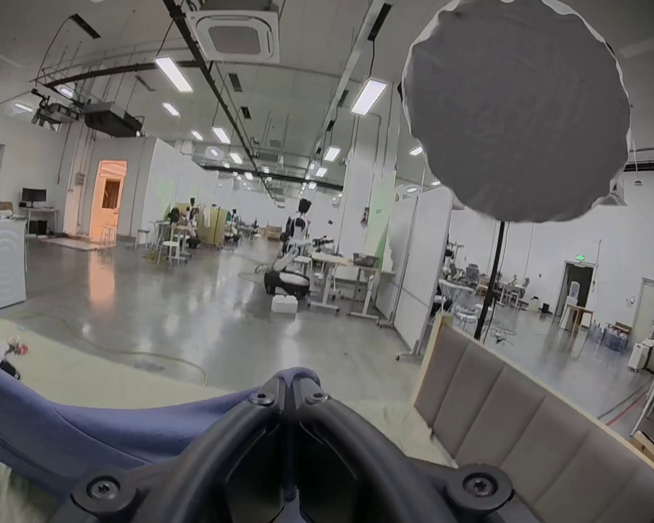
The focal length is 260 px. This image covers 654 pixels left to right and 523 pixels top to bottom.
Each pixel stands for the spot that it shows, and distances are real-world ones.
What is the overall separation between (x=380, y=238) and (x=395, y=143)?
3.145 m

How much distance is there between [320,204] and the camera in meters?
6.954

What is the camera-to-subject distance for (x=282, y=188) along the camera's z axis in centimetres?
689.0

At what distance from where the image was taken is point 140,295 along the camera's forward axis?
2697mm

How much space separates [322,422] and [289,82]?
6829 millimetres

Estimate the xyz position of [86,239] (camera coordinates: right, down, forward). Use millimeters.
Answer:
(-5896, -594, 4654)

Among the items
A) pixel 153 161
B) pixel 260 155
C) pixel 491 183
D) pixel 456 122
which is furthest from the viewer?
pixel 260 155

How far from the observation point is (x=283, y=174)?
6.876 metres

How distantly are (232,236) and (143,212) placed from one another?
7.804 ft

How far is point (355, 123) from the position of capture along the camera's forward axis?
5495 mm

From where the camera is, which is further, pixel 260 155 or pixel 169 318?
pixel 260 155

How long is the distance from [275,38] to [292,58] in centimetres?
286.4

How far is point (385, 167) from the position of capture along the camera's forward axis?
18.411 ft

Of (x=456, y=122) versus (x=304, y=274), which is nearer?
(x=456, y=122)

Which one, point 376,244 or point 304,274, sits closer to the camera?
point 376,244

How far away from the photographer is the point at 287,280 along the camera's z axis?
3745 mm

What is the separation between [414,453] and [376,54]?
5490 millimetres

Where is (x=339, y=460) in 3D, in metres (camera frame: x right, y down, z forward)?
(0.005, 0.057, 0.061)

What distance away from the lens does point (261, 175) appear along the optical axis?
6614 mm

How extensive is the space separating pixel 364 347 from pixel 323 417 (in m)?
2.726

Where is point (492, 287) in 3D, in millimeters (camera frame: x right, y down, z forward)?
(806, 118, 1126)

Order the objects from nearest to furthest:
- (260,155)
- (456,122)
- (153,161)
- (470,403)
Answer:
(470,403) < (456,122) < (153,161) < (260,155)

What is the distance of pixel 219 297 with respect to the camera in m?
3.351
